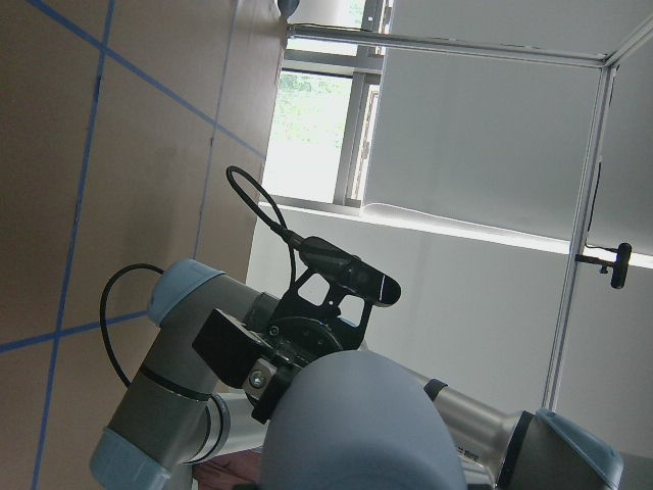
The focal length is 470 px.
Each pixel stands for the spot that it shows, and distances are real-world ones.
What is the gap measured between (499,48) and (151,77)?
0.972m

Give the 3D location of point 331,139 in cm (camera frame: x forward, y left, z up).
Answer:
(273.9, -2.7, 62.3)

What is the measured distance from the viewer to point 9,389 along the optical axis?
583 millimetres

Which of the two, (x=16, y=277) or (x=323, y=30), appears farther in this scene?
(x=323, y=30)

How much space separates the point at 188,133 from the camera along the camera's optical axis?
0.920 m

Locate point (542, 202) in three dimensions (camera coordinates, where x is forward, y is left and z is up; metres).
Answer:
(2.294, -1.045, 0.215)

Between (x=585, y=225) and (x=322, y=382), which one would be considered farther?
(x=585, y=225)

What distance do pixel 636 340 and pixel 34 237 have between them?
8.334 feet

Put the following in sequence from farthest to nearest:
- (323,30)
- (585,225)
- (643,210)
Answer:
1. (643,210)
2. (323,30)
3. (585,225)

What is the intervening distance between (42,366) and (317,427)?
0.613m

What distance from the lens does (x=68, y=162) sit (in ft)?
2.024

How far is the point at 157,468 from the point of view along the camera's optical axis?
0.417 m

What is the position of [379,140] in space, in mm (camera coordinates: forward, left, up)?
(2421, -269, 545)

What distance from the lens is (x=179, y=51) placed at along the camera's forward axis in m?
0.834

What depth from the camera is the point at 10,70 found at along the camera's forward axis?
50.6 cm

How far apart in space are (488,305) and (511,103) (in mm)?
994

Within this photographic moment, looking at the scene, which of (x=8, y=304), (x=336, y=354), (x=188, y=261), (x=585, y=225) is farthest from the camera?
(x=585, y=225)

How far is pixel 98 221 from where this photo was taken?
27.45 inches

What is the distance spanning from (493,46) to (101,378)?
4.107 feet

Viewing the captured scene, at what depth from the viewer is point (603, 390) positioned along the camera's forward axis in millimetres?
2300

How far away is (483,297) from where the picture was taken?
235.3 cm

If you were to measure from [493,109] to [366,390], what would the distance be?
239.7 cm

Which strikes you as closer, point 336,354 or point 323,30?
point 336,354
